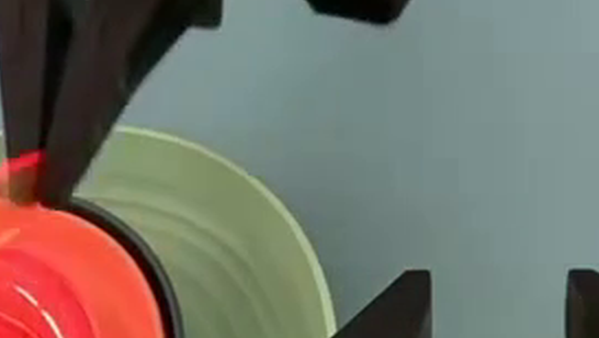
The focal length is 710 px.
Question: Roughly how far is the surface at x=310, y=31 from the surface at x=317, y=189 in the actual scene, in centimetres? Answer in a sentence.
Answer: A straight line from the surface at x=310, y=31 to the surface at x=317, y=189 would be 11.9cm long.

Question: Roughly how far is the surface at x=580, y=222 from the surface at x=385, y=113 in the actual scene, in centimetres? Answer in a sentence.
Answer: A straight line from the surface at x=580, y=222 to the surface at x=385, y=113 would be 10.9cm long.

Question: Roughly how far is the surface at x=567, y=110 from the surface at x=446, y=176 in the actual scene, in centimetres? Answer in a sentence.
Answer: A straight line from the surface at x=567, y=110 to the surface at x=446, y=176 would be 6.9cm long.

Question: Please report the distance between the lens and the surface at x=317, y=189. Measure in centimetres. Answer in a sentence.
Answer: The estimated depth of the surface at x=317, y=189 from the camera is 30.9cm.

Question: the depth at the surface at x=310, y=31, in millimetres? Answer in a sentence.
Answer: From the lens, the surface at x=310, y=31 is about 394mm away.

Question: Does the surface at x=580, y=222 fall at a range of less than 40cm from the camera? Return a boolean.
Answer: True

